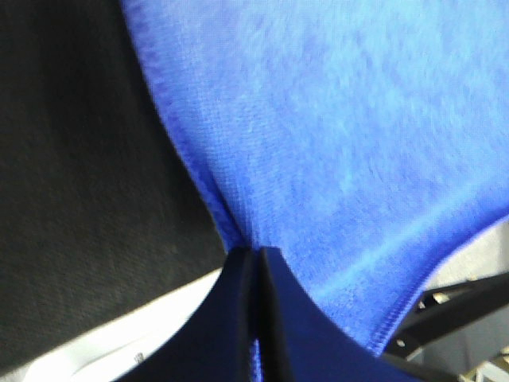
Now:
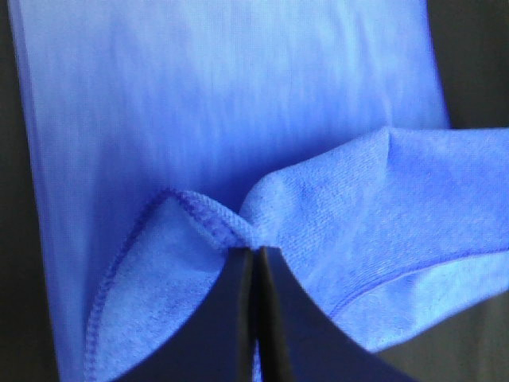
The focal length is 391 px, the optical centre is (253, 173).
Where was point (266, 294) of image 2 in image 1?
on the gripper
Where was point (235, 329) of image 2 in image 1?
on the gripper
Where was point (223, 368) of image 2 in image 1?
on the gripper
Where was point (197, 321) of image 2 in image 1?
on the gripper
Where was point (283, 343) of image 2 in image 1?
on the gripper
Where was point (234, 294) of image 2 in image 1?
on the gripper
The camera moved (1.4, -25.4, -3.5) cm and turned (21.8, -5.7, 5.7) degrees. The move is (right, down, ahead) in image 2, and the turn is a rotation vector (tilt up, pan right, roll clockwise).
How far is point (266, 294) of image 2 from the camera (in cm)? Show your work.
Match in image 1: it moves with the camera, so can't triangulate
Depth ≈ 9.1 cm
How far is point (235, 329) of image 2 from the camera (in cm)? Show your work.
Match in image 1: it moves with the camera, so can't triangulate
Depth ≈ 7.5 cm
